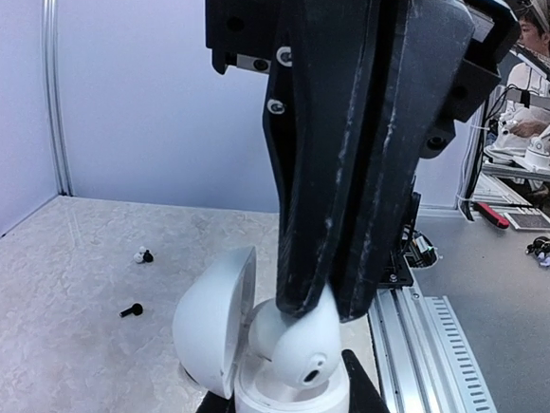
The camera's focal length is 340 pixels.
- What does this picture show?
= Black gripper fingers reach down to an open white earbud case held above a pale work surface, with two small objects lying to the left.
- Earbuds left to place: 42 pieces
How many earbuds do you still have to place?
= 42 pieces
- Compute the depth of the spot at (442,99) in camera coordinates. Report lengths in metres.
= 0.062
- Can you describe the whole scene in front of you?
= Your black gripper fingers are at a rounded white case with its lid open, close to the camera. Behind it is a pale mottled table with two small items on it, backed by plain light panels. On the right are a metal rail, a grey surface with some tools, and part of a person near other equipment.
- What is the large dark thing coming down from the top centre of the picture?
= Black gripper fingers
